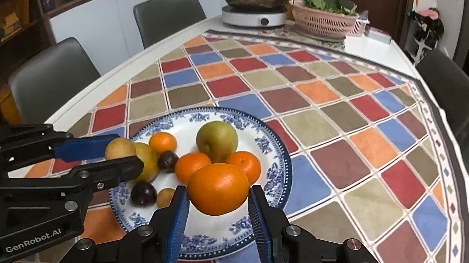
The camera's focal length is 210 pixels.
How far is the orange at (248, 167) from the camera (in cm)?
21.6
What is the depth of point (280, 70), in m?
0.411
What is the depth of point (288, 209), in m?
0.199
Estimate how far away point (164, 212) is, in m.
0.094
